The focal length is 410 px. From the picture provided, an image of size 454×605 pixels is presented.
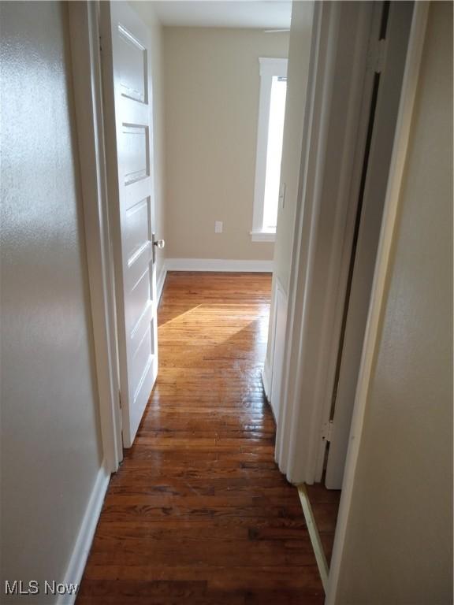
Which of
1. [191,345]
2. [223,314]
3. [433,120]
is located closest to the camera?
[433,120]

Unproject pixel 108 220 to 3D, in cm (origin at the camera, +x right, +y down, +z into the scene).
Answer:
(-46, -32, 159)

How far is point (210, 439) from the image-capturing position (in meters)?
2.13

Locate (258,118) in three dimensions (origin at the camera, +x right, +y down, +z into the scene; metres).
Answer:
(0.33, -1.92, 4.33)

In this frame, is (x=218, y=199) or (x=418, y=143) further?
(x=218, y=199)

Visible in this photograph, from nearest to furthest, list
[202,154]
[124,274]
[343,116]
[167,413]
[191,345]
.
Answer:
[343,116] < [124,274] < [167,413] < [191,345] < [202,154]

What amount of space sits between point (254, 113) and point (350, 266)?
3.34m

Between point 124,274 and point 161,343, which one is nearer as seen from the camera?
point 124,274

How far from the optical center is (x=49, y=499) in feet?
3.86

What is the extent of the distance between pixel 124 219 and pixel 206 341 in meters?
1.60

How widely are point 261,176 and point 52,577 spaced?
4.06m

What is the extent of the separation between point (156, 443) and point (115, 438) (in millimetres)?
322

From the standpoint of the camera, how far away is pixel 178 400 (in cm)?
244

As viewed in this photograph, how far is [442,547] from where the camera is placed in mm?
711

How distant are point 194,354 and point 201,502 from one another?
1312 millimetres

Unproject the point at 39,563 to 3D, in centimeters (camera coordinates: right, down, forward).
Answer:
(-50, 70, 111)

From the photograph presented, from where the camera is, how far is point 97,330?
1.61 meters

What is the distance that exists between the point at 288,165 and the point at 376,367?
1.28 meters

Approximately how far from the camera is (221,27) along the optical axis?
13.1 ft

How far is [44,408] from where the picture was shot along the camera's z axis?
1.13 metres

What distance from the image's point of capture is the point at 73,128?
4.38 feet

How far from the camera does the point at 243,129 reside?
4.36 metres

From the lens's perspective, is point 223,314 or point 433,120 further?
point 223,314
